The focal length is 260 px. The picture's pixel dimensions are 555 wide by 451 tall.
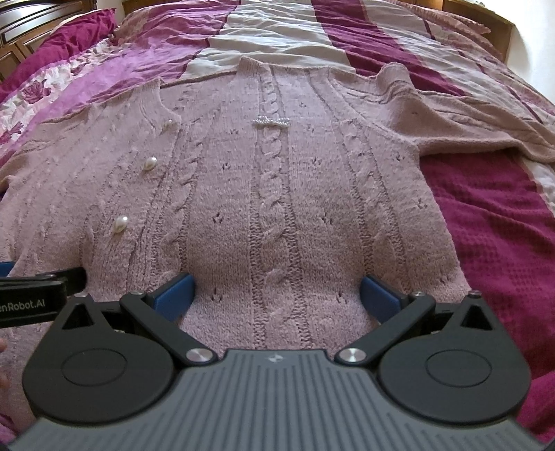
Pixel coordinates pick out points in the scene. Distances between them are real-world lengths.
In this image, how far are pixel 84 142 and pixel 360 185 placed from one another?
0.335 m

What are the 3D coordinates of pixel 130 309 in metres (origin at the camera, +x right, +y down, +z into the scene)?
(-0.047, 0.030, 0.070)

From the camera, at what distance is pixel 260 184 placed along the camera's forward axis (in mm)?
181

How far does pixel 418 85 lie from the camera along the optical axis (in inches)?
11.84

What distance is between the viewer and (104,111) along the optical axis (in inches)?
12.45

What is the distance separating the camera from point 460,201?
0.168 meters

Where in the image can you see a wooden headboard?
[37,17]

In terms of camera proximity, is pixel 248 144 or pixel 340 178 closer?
pixel 340 178

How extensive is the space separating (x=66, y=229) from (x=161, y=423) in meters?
0.204

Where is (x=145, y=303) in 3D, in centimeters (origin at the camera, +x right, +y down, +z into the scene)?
(-4.9, 3.2, 8.4)

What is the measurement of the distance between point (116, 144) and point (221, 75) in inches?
7.47

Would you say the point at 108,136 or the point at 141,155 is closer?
the point at 141,155

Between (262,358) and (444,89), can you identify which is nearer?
(262,358)

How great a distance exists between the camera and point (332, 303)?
12.7cm

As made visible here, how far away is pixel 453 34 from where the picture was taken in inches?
22.67

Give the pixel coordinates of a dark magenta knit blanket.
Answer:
(502, 236)

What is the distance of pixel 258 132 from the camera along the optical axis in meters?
0.231

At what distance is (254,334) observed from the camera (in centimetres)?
11.8

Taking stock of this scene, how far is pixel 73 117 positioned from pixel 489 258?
56.3cm
